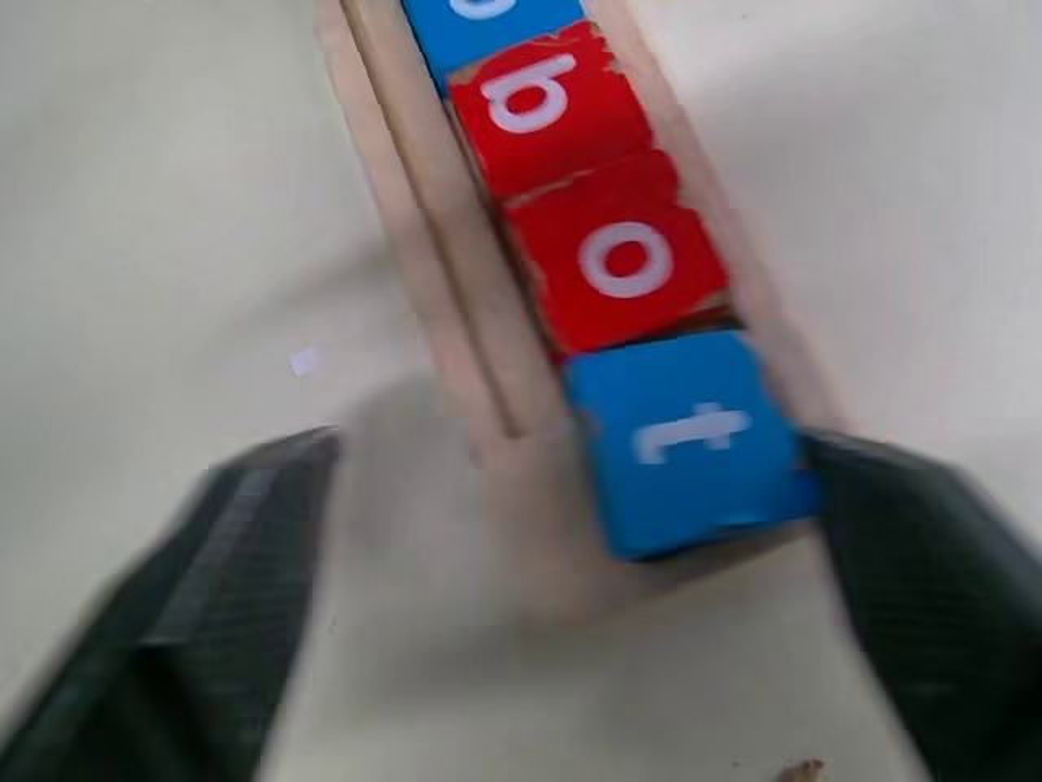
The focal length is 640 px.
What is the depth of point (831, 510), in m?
0.082
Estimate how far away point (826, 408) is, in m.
0.108
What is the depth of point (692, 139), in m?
0.122
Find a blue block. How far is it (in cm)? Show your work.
Position in the image: (692, 447)
Opposite edges: (667, 340), (717, 538)
Size in the image = sqrt((717 - 667)^2 + (538 - 340)^2) = 204 px
Real size: about 3.0 cm
Depth = focal length * real size / size in the image = 640 * 3.0 / 204 = 9.4 cm
